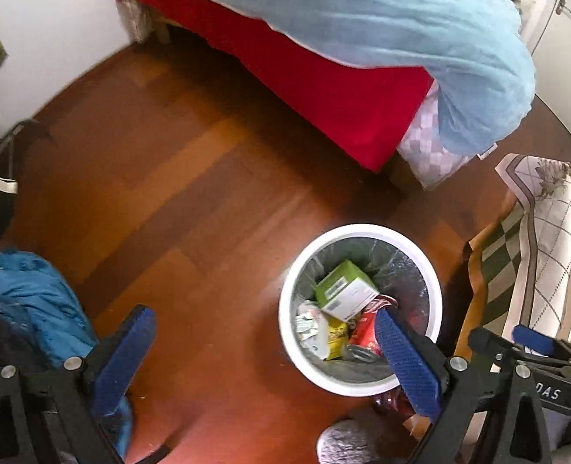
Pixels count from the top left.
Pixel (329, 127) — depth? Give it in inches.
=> 26.6
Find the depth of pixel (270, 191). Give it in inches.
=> 28.9
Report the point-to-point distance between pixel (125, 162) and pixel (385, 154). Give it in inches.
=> 31.1
